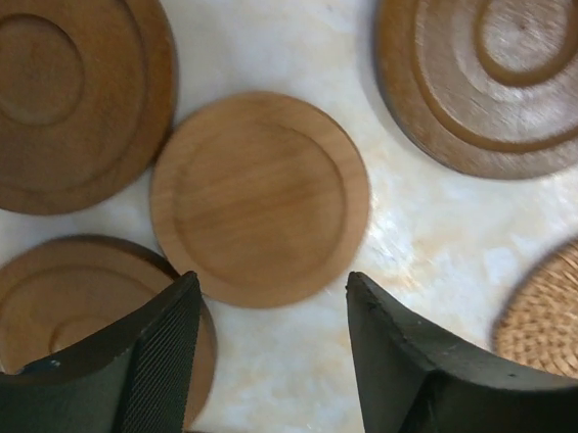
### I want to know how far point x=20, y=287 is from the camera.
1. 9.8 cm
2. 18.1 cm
2. 18.1 cm

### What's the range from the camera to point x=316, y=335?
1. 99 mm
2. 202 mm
2. 202 mm

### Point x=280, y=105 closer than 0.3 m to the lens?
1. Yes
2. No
1. Yes

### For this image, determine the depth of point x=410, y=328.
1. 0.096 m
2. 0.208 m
1. 0.096 m

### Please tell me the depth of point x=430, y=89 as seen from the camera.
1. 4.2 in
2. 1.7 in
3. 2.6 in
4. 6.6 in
4. 6.6 in

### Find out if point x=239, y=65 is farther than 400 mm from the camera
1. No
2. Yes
1. No

